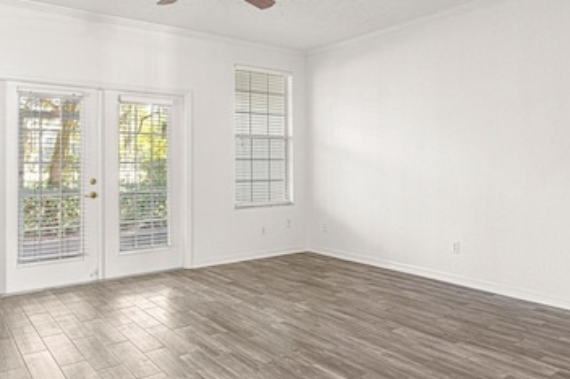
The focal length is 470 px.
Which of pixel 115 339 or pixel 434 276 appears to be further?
pixel 434 276

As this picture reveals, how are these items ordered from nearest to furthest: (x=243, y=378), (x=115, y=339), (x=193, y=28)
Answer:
(x=243, y=378) < (x=115, y=339) < (x=193, y=28)

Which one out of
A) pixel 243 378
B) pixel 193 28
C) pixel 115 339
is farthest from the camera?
pixel 193 28

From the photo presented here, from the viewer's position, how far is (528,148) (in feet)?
14.7

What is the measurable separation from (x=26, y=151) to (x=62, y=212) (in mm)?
733

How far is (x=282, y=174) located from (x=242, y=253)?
4.42ft

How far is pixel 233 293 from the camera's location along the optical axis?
4784mm

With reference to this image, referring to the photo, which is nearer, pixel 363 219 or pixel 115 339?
pixel 115 339

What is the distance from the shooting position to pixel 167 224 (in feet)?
19.2

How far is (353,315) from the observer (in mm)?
4110

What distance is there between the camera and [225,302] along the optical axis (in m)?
4.50

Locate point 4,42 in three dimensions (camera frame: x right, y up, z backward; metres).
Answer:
(-2.81, 1.47, -4.67)

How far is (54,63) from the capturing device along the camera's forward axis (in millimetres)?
4950

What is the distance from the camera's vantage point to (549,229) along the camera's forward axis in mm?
4350

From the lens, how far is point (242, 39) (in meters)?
6.25

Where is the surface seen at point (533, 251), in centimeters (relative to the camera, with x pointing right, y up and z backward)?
(234, -58, -448)

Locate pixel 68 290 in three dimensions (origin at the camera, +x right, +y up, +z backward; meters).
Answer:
(-2.24, -1.04, -4.98)

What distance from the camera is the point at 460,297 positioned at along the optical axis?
4.62 meters

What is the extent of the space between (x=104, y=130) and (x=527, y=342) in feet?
15.0

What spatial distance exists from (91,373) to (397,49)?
4683 millimetres

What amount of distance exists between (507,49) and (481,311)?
2531 millimetres

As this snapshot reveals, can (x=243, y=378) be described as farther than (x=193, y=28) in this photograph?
No

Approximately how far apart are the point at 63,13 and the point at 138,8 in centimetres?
80
